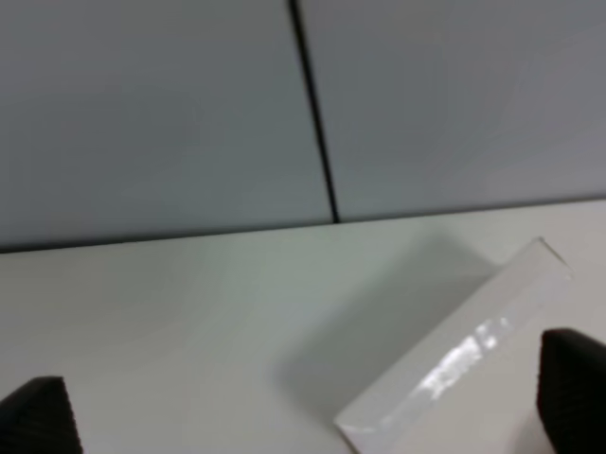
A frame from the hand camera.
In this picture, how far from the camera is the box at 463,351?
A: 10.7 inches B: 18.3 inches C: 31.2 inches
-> A
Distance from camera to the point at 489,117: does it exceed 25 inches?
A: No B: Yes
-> A
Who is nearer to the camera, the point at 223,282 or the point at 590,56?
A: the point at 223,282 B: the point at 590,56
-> B
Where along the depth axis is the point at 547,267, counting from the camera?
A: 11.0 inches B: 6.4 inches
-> A
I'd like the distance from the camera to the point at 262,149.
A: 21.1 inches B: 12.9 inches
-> B
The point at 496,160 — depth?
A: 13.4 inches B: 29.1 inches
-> A
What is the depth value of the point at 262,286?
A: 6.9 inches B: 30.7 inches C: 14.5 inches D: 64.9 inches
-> C
